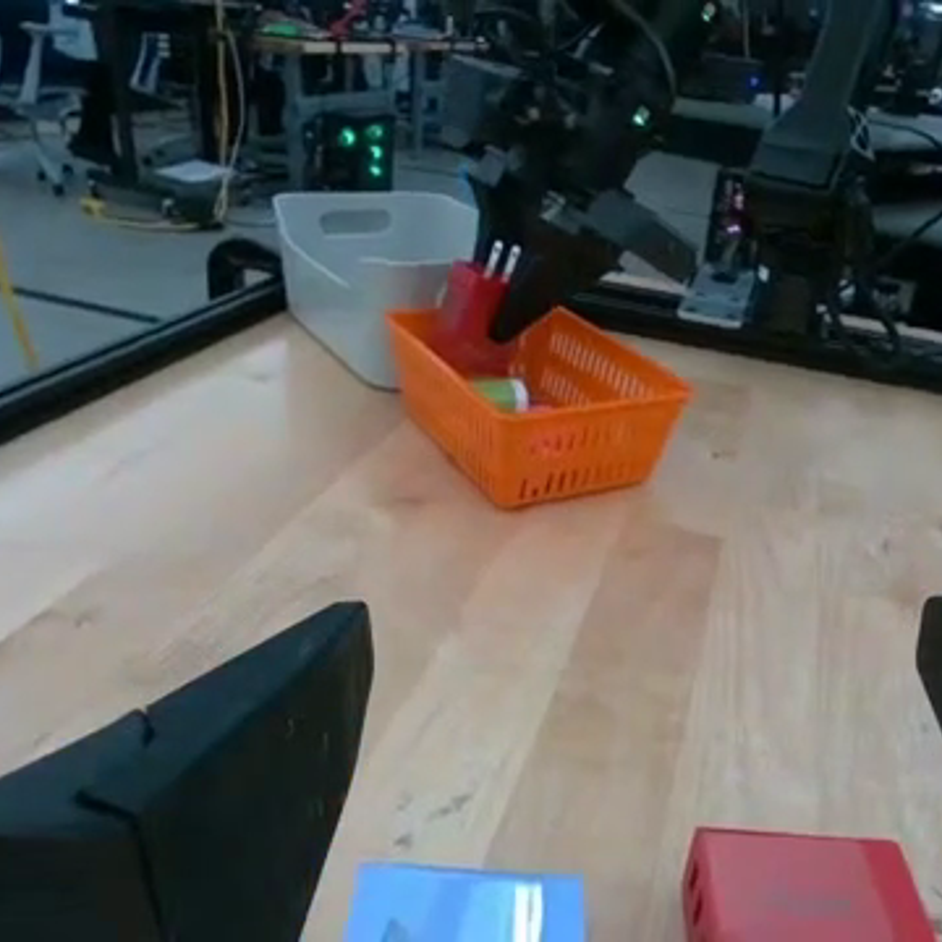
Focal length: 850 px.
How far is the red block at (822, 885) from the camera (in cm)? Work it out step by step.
Physical size ≈ 5.8 cm
Opposite edges: (684, 885), (914, 885)
Size in the image = 914 - 684 = 230 px
Distance = focal length * physical size / size in the image = 850 * 5.8 / 230 = 21.4 cm
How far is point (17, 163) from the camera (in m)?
4.27
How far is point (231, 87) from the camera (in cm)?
407.2
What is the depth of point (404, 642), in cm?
31.6
